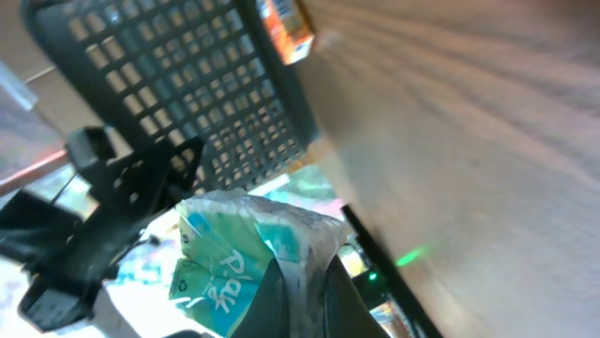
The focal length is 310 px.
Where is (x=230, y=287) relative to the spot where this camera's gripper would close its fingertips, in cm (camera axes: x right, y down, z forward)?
(-2.4, 0.8, 1.4)

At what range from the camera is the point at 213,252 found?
110 millimetres

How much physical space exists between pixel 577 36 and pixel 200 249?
0.128 metres

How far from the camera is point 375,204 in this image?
40.4 centimetres

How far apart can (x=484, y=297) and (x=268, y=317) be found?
209 mm

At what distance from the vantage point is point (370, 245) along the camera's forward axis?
0.587 m

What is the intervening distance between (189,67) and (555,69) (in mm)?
431

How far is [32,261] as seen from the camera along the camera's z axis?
337 mm

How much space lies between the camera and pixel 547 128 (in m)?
0.094

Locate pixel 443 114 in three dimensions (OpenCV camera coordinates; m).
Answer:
(0.070, -0.026, 0.145)

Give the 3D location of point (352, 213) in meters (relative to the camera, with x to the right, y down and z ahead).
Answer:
(0.121, 0.102, 0.674)

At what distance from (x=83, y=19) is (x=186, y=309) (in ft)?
1.381

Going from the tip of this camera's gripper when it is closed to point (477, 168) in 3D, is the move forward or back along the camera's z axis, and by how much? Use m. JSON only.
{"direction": "forward", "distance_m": 0.046}

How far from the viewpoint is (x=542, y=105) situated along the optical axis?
92 mm

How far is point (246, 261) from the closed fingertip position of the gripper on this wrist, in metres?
0.020

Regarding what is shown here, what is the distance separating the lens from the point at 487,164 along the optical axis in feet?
0.435

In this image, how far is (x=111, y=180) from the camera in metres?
0.330

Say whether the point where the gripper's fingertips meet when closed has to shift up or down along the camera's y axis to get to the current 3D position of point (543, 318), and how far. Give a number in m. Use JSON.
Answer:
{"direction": "down", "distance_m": 0.040}

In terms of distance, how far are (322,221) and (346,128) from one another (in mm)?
262

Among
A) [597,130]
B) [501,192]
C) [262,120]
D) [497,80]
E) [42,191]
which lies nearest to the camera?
[597,130]

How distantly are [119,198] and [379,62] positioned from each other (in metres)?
0.304

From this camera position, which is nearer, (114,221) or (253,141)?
(114,221)

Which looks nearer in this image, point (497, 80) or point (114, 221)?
point (497, 80)

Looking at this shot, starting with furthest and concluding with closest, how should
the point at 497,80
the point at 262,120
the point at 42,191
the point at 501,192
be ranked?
1. the point at 42,191
2. the point at 262,120
3. the point at 501,192
4. the point at 497,80

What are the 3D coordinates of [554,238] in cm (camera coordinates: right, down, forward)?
(9.9, 2.7, 11.5)

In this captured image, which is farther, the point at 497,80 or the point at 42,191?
the point at 42,191

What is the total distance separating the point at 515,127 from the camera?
10.6cm
